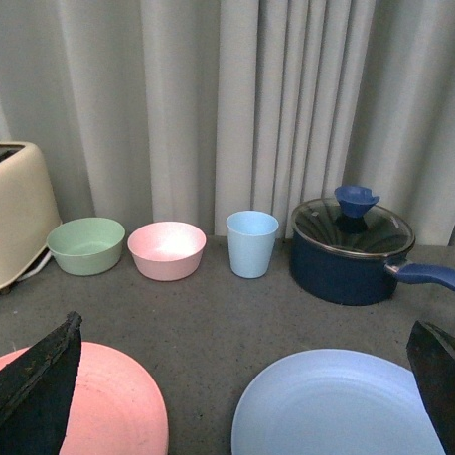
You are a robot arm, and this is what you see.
the light blue plate near (326, 412) gripper-relative location - 10.7 cm to the right, 27.0 cm down, 17.7 cm forward
the pot near (353, 243) L/R of the jaws - right
the pot near (353, 243) along-axis offset from the jaw tips - 36.7 cm
